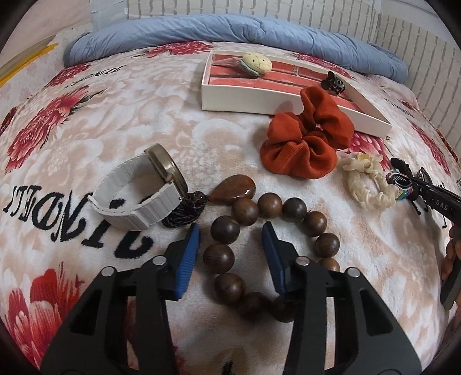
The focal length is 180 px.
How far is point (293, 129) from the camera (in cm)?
14.1
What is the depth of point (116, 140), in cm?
16.3
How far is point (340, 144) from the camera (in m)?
0.144
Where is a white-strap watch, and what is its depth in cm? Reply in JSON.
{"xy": [156, 161], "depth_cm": 10.6}
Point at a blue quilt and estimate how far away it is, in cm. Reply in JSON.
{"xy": [353, 54], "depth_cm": 55.9}
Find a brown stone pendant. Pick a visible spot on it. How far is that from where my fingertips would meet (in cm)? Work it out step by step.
Where the fingertips would meet: pixel (230, 230), depth ≈ 13.1 cm
Brown stone pendant: pixel (237, 186), depth ≈ 13.6 cm
Ahead = object depth - fingertip depth = 13.6 - 13.1 = 0.5 cm
Right of the fingertips ≈ 0.6 cm
Down from the fingertips ≈ -3.2 cm
Total distance = √(ahead² + right² + down²) = √(0.5² + 0.6² + (-3.2)²) = 3.3 cm
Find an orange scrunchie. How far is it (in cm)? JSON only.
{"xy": [298, 148], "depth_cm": 13.6}
